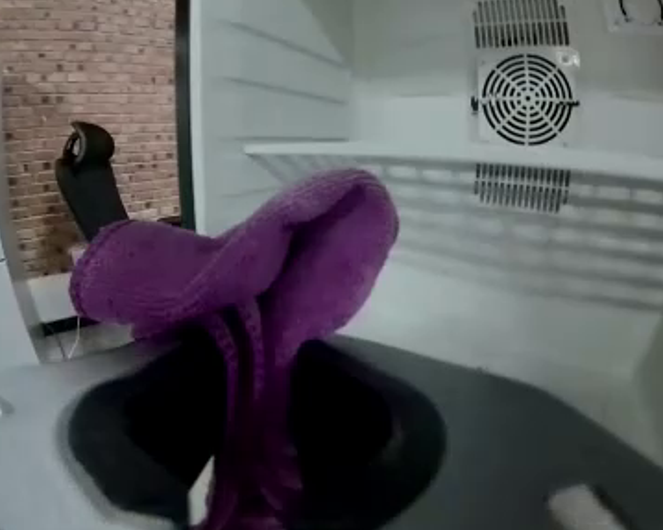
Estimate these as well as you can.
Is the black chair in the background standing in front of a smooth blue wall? No, the wall behind the black chair is made of brown and reddish bricks.
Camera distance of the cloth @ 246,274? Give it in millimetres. 83 mm
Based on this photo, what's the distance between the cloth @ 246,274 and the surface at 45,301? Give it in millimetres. 1705 mm
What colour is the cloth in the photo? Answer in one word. Purple
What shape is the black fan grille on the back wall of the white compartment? Round, with concentric rings
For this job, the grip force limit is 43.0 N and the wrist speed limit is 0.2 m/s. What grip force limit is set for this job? The grip force limit is 43.0 N.
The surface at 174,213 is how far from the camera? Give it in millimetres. 1505 mm
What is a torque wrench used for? A torque wrench is used to tighten a bolt or nut to a set torque.
